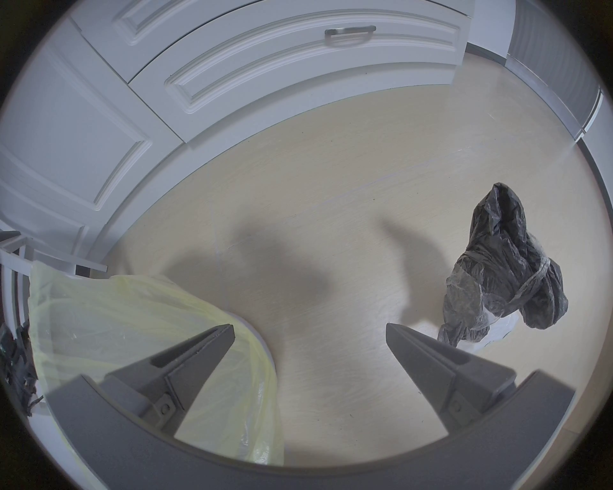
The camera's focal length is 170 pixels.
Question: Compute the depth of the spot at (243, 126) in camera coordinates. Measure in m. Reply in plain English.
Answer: The spot at (243, 126) appears at a camera distance of 0.312 meters.

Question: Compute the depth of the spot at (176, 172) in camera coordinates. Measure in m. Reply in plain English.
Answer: The spot at (176, 172) appears at a camera distance of 0.335 meters.

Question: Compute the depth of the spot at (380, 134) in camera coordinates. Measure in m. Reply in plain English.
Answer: The spot at (380, 134) appears at a camera distance of 0.274 meters.

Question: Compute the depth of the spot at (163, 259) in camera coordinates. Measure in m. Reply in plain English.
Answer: The spot at (163, 259) appears at a camera distance of 0.308 meters.

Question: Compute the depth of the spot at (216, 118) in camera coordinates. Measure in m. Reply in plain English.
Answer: The spot at (216, 118) appears at a camera distance of 0.260 meters.

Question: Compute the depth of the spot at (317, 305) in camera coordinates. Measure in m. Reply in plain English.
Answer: The spot at (317, 305) appears at a camera distance of 0.220 meters.

